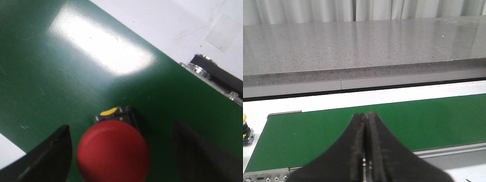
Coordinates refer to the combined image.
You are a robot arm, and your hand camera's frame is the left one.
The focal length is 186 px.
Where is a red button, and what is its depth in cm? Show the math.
Pixel: (113, 153)
Opposite edges: (77, 150), (148, 150)
Size in the image = 148 - 77 = 71 px
Real size ~ 4.2 cm
Depth = focal length * real size / size in the image = 186 * 4.2 / 71 = 11.0 cm
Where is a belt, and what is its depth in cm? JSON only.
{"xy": [57, 68], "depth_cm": 17.0}
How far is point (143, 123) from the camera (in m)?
0.17
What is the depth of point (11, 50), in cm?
17.3
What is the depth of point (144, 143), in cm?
11.0
